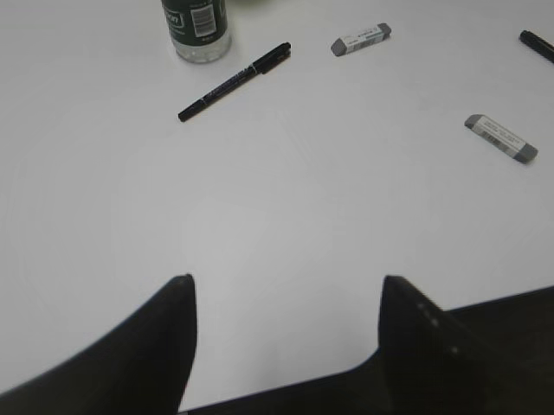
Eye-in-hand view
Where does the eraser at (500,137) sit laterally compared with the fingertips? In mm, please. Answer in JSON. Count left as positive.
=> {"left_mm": -199}
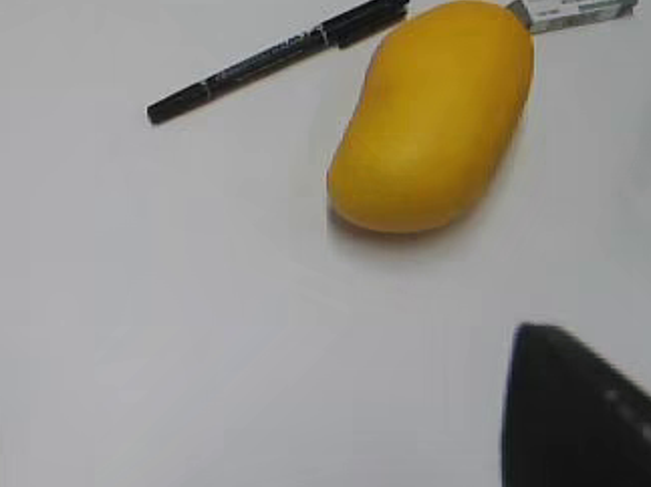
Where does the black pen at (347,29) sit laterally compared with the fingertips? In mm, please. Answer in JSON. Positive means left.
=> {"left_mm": -51}
